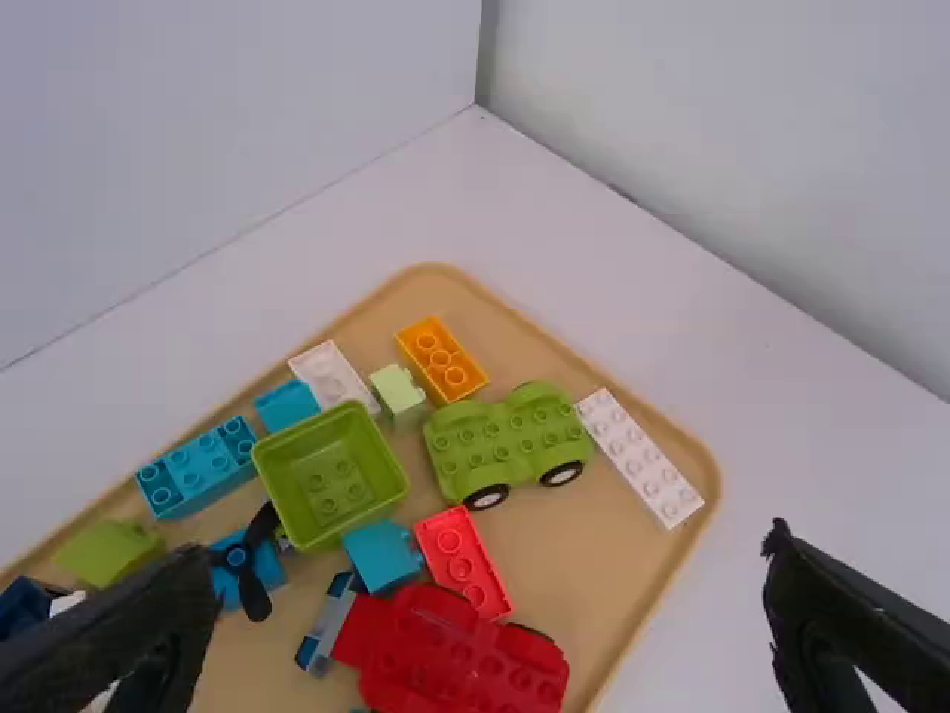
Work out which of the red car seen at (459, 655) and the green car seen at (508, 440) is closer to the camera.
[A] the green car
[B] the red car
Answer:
B
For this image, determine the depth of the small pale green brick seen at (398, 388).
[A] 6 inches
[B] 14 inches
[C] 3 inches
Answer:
B
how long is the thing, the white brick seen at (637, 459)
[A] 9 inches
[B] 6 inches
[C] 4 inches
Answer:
C
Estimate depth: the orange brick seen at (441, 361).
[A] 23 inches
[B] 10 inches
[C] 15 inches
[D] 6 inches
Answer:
C
